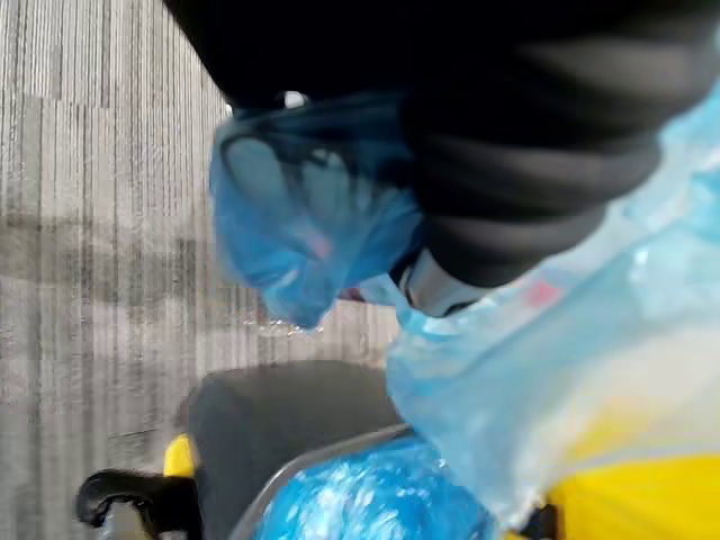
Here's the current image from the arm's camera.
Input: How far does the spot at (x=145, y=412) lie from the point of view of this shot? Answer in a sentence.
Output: Relative to the camera, the spot at (x=145, y=412) sits at a depth of 45.6 cm.
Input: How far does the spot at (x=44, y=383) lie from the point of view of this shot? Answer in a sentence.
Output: Relative to the camera, the spot at (x=44, y=383) sits at a depth of 40.3 cm.
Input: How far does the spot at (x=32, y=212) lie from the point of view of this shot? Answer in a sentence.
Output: Relative to the camera, the spot at (x=32, y=212) sits at a depth of 40.3 cm.
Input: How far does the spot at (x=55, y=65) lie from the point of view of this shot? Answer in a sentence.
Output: Relative to the camera, the spot at (x=55, y=65) sits at a depth of 42.0 cm.
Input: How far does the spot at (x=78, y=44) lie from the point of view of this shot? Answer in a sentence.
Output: Relative to the camera, the spot at (x=78, y=44) sits at a depth of 43.4 cm.
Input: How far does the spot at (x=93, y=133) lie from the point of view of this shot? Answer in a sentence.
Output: Relative to the camera, the spot at (x=93, y=133) sits at a depth of 44.0 cm.
